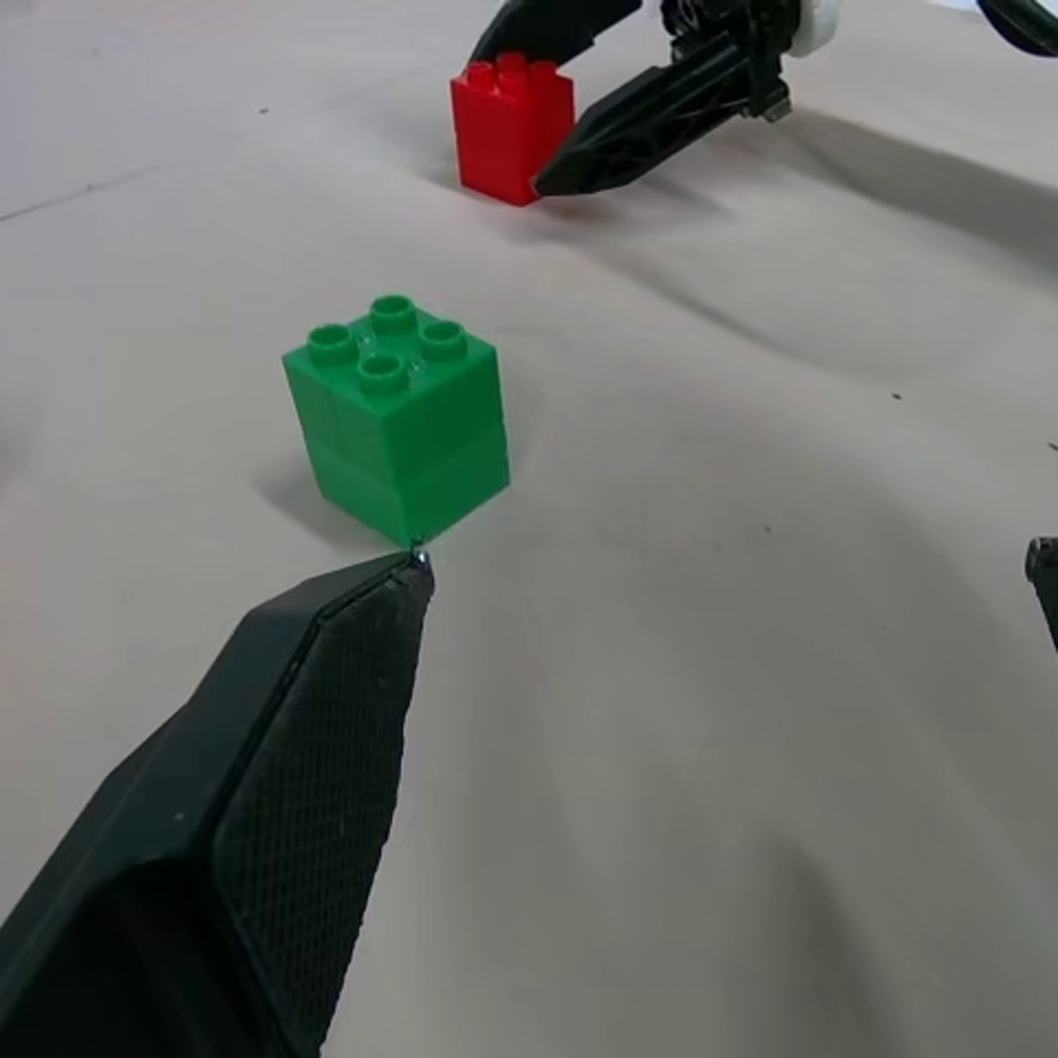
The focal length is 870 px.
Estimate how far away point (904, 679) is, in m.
0.165
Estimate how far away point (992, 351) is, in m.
0.254
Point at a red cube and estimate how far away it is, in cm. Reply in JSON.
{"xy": [512, 104], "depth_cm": 28.0}
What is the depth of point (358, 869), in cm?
7.8
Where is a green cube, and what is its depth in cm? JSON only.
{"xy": [395, 386], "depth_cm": 16.5}
